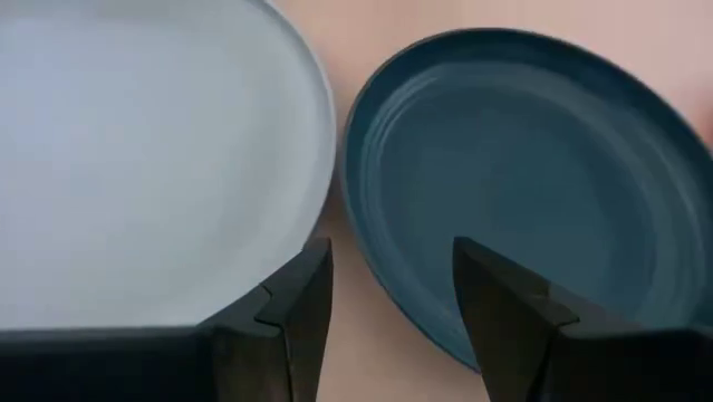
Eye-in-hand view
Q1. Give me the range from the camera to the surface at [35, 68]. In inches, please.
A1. About 8.1 inches

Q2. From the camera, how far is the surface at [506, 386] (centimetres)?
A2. About 7.6 centimetres

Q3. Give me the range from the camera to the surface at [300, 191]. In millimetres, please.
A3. About 181 millimetres

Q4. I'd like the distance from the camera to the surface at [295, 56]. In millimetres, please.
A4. About 217 millimetres

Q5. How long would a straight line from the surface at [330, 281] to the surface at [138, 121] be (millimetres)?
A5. About 164 millimetres

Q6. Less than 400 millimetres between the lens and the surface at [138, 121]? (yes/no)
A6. Yes

